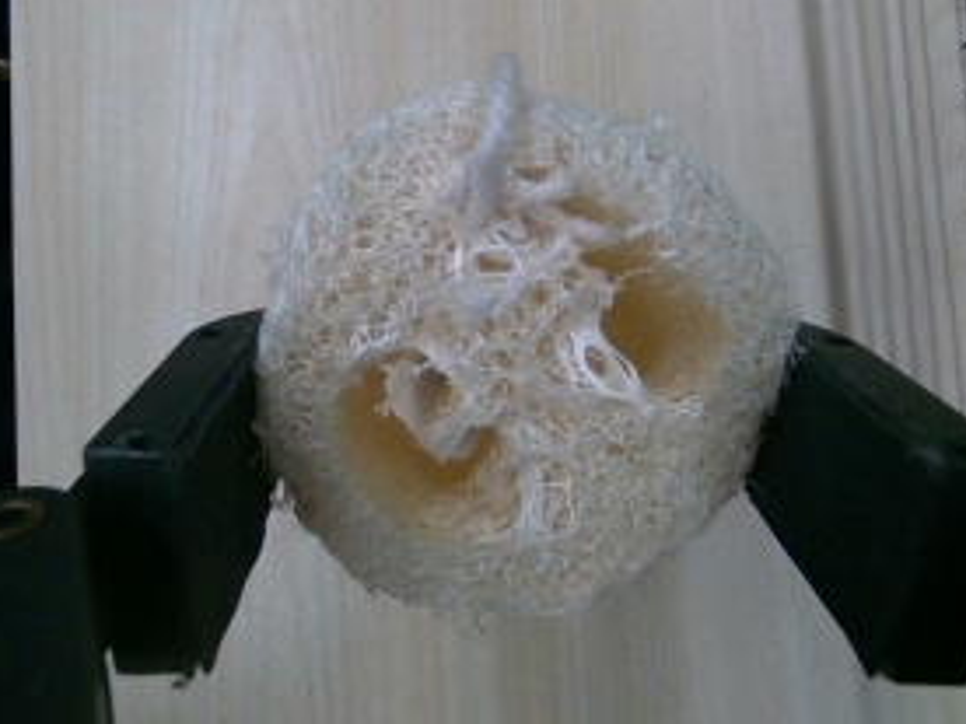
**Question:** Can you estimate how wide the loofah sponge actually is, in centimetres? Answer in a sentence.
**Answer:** That'd be about 5.6 cm.

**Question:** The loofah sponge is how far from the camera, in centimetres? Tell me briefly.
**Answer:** Approximately 7.8 cm.

